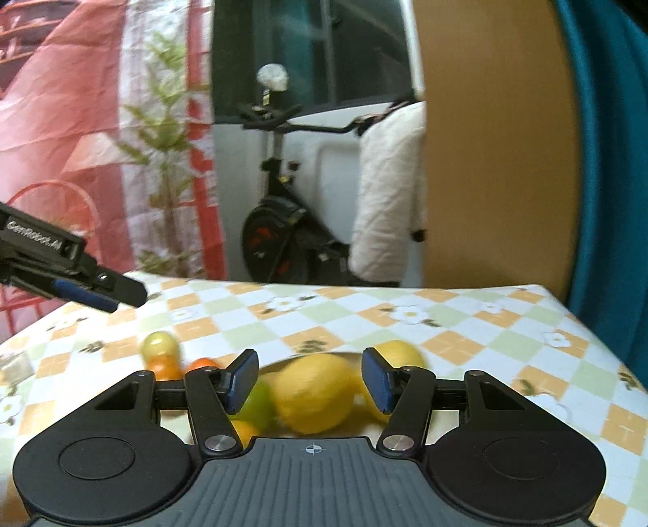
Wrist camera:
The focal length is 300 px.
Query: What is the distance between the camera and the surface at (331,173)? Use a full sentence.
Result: The camera is separated from the surface at (331,173) by 4.7 feet.
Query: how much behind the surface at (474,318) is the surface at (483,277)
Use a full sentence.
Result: Measured from the camera, the surface at (483,277) sits behind the surface at (474,318) by 0.6 feet.
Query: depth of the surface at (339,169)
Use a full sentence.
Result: The camera sees the surface at (339,169) at a depth of 4.6 feet.
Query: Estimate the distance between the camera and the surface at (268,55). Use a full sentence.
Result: By my estimate, the surface at (268,55) is 5.1 feet from the camera.
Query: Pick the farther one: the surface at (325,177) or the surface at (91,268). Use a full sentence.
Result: Given the surface at (325,177) and the surface at (91,268), the farther one from the lens is the surface at (325,177).
